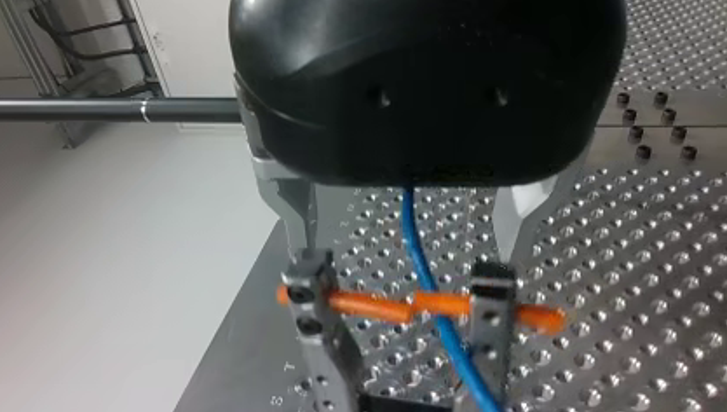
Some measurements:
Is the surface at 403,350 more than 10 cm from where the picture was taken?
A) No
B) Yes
B
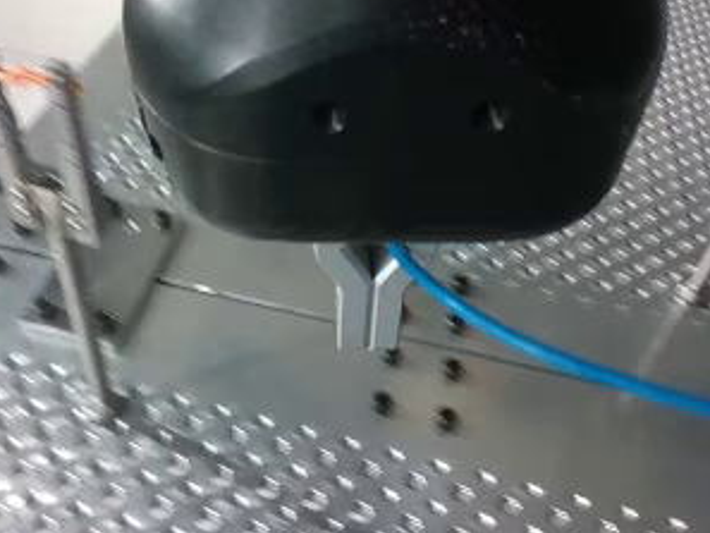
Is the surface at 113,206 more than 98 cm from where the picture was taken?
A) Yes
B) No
B
